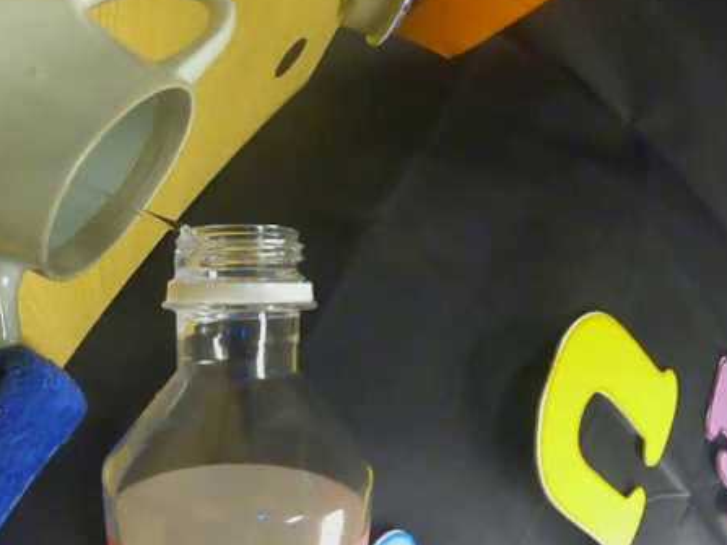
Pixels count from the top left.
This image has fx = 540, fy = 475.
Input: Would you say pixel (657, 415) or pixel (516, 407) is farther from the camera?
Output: pixel (657, 415)
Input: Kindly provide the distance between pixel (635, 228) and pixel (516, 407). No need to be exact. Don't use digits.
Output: thirty-seven centimetres
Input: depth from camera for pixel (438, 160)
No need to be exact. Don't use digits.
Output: sixty-three centimetres
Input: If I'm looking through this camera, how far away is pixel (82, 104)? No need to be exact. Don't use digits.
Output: nine centimetres
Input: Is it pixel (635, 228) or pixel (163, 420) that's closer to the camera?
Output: pixel (163, 420)
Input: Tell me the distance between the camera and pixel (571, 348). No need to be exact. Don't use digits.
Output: sixty-two centimetres
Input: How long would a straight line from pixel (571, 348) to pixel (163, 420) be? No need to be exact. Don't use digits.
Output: sixty-two centimetres
